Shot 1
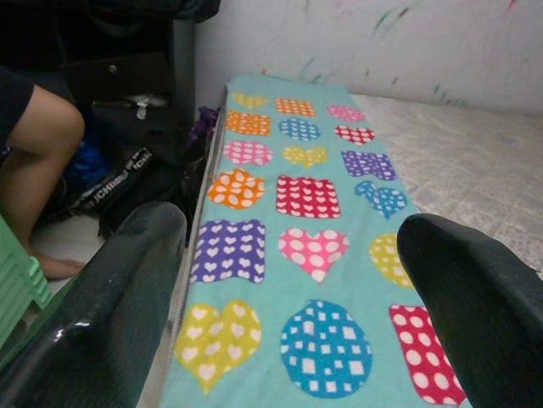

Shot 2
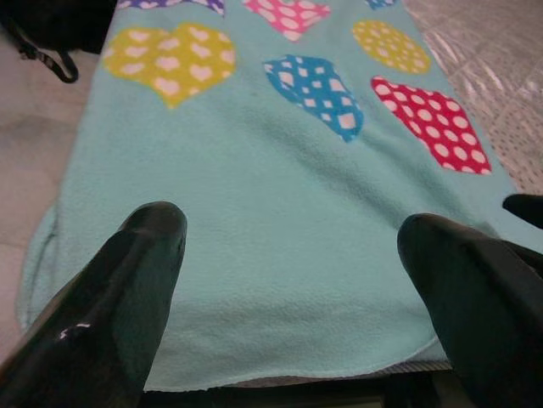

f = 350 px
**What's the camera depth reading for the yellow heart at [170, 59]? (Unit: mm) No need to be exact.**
327 mm

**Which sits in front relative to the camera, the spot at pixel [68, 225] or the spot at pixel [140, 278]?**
the spot at pixel [140, 278]

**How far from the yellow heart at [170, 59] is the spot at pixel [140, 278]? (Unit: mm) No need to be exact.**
308 mm

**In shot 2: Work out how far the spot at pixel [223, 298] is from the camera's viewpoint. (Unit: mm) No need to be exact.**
213 mm

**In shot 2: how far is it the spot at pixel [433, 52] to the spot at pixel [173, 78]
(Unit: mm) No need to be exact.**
484 mm

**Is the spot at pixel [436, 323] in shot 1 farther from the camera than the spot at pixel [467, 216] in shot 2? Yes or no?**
no

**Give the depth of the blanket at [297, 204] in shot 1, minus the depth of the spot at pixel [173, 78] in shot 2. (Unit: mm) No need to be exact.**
413 mm

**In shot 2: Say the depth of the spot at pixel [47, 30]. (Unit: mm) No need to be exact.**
859 mm

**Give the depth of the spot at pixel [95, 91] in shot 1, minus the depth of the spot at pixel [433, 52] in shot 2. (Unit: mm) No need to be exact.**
410 mm

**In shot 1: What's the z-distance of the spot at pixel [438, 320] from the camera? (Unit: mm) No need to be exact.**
84 mm

